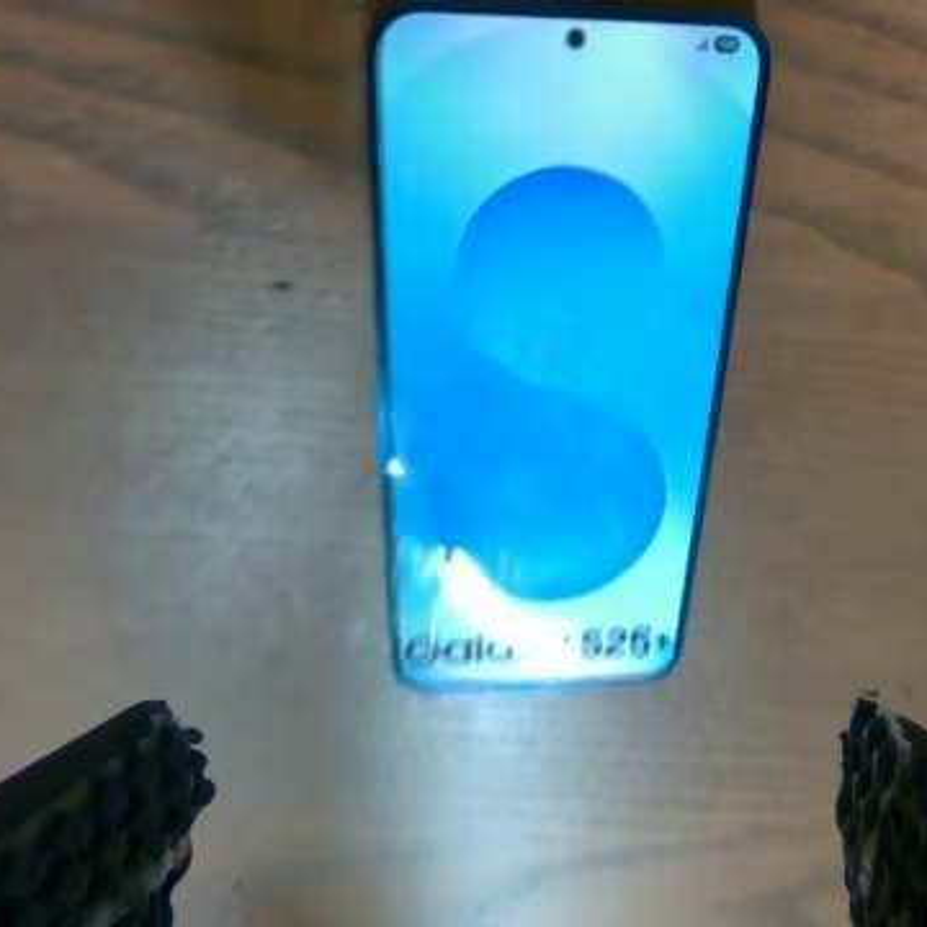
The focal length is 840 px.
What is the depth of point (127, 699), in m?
0.214
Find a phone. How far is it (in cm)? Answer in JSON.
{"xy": [562, 117], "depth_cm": 15.5}
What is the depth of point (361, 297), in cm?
17.6
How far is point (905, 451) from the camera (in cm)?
21.1
